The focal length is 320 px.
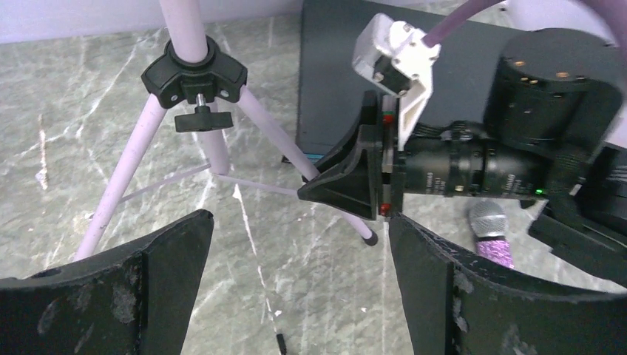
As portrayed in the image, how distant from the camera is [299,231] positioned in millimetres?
436

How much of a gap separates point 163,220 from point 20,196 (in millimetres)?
169

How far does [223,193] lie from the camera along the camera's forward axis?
0.431 meters

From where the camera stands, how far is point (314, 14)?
0.499 metres

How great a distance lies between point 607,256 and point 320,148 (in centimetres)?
30.7

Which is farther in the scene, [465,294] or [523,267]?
[523,267]

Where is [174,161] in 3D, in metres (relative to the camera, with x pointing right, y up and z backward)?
(-0.188, 0.024, -0.431)

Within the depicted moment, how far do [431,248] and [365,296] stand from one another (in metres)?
0.358

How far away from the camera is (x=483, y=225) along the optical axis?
45.6 centimetres

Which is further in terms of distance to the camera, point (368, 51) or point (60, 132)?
point (60, 132)

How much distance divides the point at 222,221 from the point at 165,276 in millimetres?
327

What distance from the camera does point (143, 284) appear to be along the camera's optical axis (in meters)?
0.089

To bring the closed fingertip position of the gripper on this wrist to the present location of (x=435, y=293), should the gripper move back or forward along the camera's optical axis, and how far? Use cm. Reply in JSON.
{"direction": "back", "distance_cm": 5.6}

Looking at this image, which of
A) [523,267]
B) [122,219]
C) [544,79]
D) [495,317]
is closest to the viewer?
[495,317]

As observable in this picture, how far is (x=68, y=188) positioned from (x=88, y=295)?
41.8 cm

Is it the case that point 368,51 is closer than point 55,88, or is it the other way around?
point 368,51

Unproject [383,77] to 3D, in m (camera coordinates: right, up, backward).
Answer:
(0.044, 0.063, -0.196)

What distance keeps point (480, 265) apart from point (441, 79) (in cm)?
49.1

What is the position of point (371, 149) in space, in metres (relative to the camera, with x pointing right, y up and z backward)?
(0.042, 0.021, -0.225)

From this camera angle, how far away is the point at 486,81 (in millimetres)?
527

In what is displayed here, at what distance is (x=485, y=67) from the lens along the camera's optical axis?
536mm

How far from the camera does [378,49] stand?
185 mm

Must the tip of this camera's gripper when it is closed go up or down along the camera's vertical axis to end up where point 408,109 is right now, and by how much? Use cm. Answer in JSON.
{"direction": "up", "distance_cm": 6.2}

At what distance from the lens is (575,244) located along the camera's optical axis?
0.198 meters

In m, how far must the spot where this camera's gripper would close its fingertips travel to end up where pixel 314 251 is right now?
0.293

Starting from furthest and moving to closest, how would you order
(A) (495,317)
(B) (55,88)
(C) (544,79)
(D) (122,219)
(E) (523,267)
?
(E) (523,267) → (B) (55,88) → (D) (122,219) → (C) (544,79) → (A) (495,317)

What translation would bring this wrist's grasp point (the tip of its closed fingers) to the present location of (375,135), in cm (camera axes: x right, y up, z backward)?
(5.0, 4.8, -7.6)
